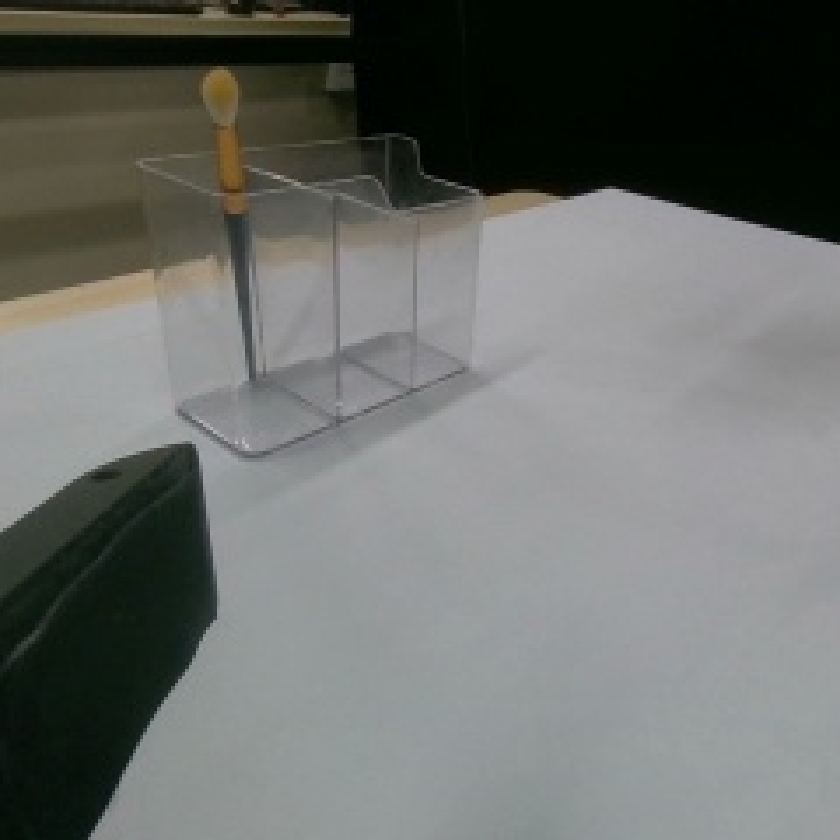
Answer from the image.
[request] What's the depth to the organizer seen at x=316, y=285? In inches, please.
[reply] 11.0 inches
[request] What's the depth to the brush seen at x=218, y=89? In inches, please.
[reply] 8.3 inches
[request] Can you estimate how wide the organizer seen at x=316, y=285 actually is? In inches, please.
[reply] 5.2 inches
[request] Between the brush seen at x=218, y=89 and the organizer seen at x=316, y=285, what's the distance? In inches, please.
[reply] 3.2 inches
